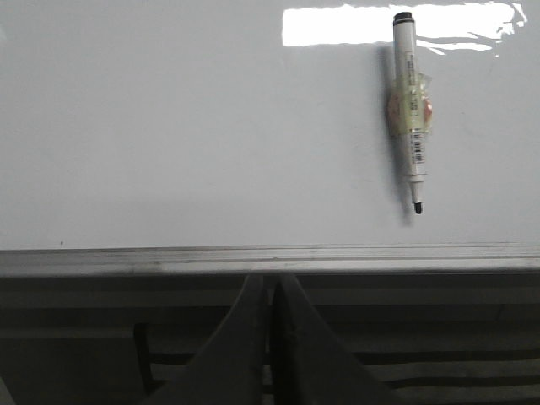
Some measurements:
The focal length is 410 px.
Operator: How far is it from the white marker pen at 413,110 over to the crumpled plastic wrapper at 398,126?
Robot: 1.5 cm
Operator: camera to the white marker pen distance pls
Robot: 28.3 cm
